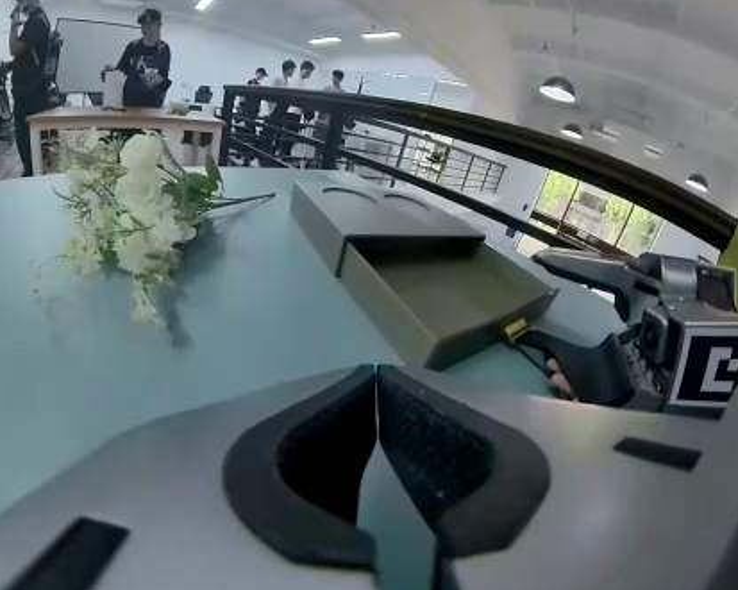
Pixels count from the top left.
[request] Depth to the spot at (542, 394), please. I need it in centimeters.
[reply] 20.8 cm.
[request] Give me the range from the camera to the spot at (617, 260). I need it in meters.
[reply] 0.168 m.
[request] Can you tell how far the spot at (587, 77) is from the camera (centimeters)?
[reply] 291.2 cm.
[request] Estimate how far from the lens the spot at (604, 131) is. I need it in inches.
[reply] 138.6 in.
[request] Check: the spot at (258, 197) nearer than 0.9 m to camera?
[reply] Yes.
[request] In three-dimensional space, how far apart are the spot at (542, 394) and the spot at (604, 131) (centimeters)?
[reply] 625.7 cm.
